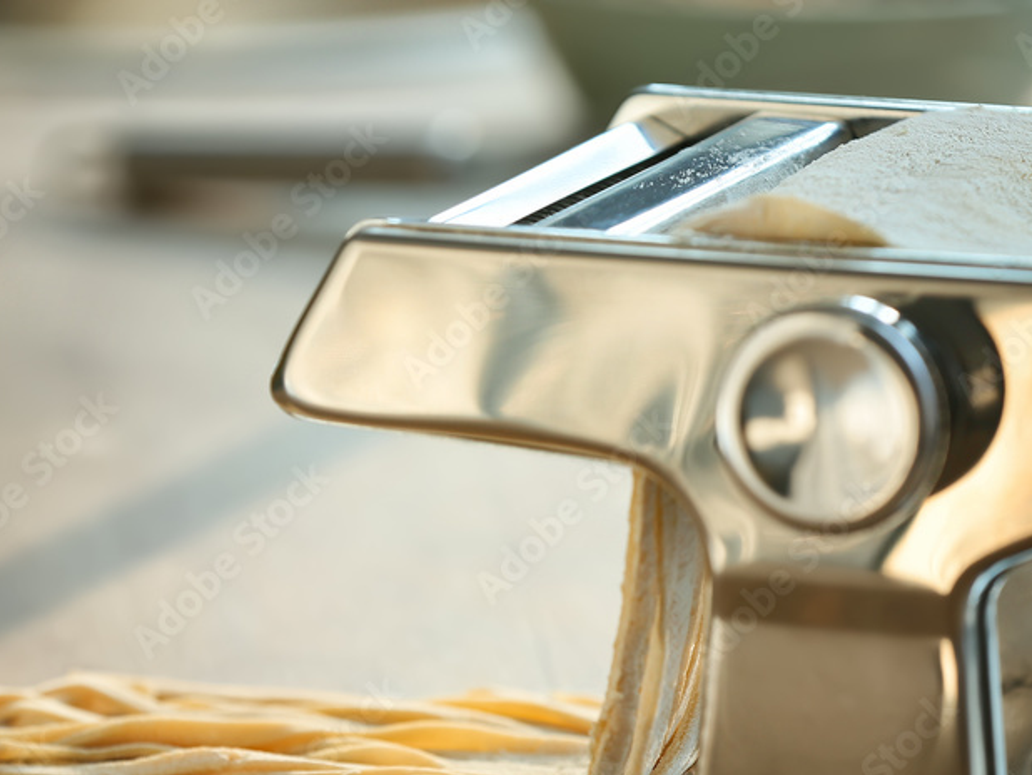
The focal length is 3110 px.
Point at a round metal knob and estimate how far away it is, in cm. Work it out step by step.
Position in the image: (832, 415)
Edge pixels: (763, 503), (904, 321)
Span in pixels = √((904 − 763)² + (503 − 321)²) = 230 px
Real span ≈ 3.8 cm
Depth = focal length × real span / span in pixels = 3110 × 3.8 / 230 = 51.4 cm
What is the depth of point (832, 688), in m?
0.541
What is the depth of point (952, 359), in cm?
51.6
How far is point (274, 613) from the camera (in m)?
0.743
